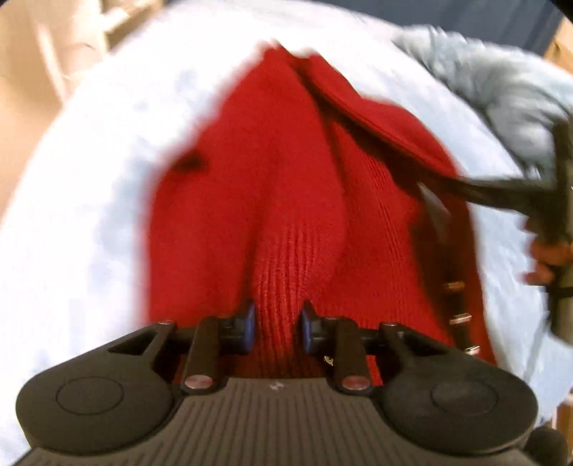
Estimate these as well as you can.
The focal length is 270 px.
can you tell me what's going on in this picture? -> a black gripper at the bottom is holding a piece of dark red fabric over a pale surface. on the right there's a blurry hand along with another dark device, and some crumpled greyish-blue cloth sits near the top right corner.
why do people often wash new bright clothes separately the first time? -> so the dye doesn't run onto other clothes
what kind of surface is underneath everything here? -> a pale, whitish-blue flat surface
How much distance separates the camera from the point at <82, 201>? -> 267mm
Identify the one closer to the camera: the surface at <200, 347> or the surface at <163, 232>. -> The surface at <200, 347>
